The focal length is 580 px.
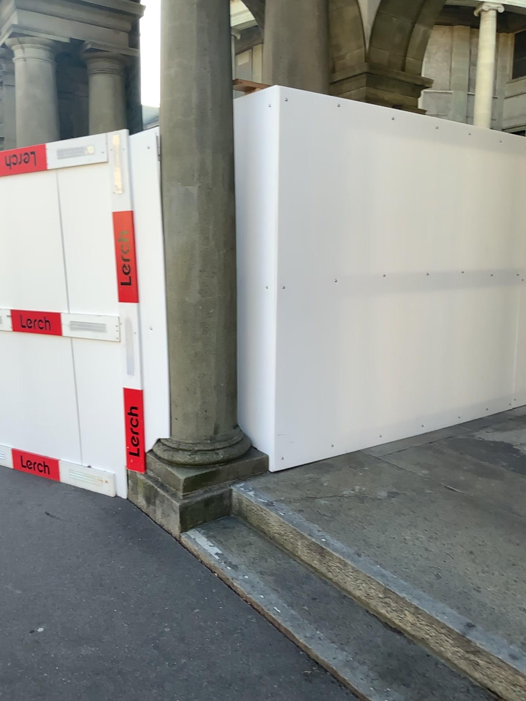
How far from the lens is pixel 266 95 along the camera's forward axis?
10.1 feet

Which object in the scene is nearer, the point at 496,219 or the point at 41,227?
the point at 41,227

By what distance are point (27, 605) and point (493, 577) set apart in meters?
1.95

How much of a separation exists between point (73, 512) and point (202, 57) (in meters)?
2.56

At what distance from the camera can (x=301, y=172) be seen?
3.19m

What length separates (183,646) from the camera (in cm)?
222

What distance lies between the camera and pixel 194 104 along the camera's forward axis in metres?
2.91

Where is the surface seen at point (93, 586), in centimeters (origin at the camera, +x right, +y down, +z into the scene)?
(-76, 110, 263)

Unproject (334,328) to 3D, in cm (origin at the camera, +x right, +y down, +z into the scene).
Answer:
(42, -8, 342)

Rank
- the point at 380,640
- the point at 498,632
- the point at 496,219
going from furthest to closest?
the point at 496,219 > the point at 380,640 > the point at 498,632

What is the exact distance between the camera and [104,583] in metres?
2.65

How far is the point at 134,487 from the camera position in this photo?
346 centimetres

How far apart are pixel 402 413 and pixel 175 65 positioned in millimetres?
2545

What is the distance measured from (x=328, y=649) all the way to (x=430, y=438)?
2.11 metres

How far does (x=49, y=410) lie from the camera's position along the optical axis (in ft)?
12.8

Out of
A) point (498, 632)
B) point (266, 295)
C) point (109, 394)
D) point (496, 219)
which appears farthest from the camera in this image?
point (496, 219)

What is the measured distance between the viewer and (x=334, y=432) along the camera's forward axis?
3543 millimetres

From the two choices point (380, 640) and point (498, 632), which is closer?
point (498, 632)

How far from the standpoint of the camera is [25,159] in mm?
3627

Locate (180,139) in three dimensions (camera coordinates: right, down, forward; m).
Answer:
(-0.41, -1.04, 2.97)

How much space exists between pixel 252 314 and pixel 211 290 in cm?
38

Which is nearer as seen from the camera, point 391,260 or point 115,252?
point 115,252

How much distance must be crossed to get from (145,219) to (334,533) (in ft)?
6.16
